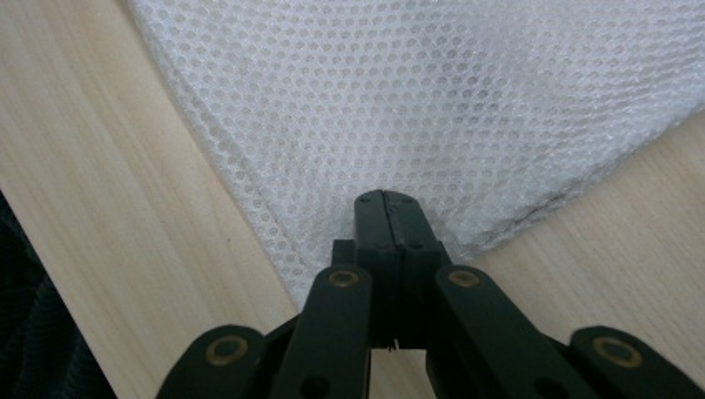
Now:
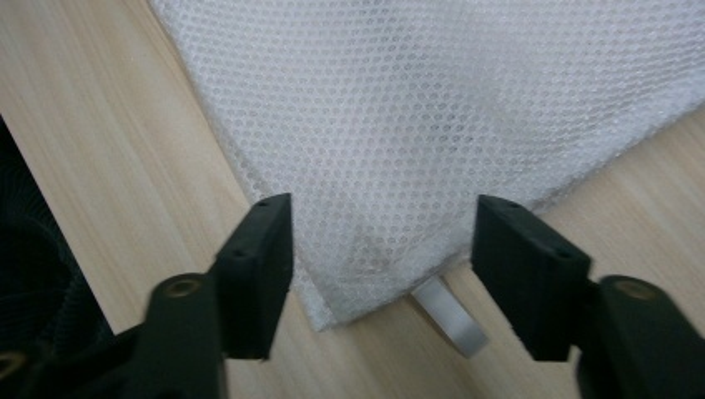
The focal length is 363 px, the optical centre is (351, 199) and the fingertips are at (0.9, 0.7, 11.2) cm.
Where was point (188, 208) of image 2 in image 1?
[174, 200]
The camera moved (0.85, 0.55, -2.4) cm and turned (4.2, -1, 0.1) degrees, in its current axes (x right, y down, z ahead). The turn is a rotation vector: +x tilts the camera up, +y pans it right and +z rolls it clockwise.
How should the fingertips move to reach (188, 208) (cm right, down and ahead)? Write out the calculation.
In image 1: (174, 200)
Lens distortion: small
Without the rotation = (174, 200) rotated by (-4.2, 1, -0.1) degrees = (181, 227)
Parallax in y = 227 - 208 = 19 px
Pixels from centre = 227 - 199 = 28 px
Depth = (focal length * move down - pixels from centre * move ahead) / parallax = (363 * 0.55 - 28 * (-2.4)) / 19 = (199.65 - (-67.2)) / 19 = 266.85 / 19 = 14.0 cm
Right of the camera = (x - centre x) * depth / focal length = (188 - 351) * 14.0 / 363 = -6.3 cm
Down from the camera = (y - centre y) * depth / focal length = (208 - 199) * 14.0 / 363 = 0.3 cm
Offset = (right, down, depth) - fingertips = (-6.3, 0.3, 14.0) - (0.9, 0.7, 11.2) = (-7.2, -0.4, 2.8) cm
Between the fingers? no
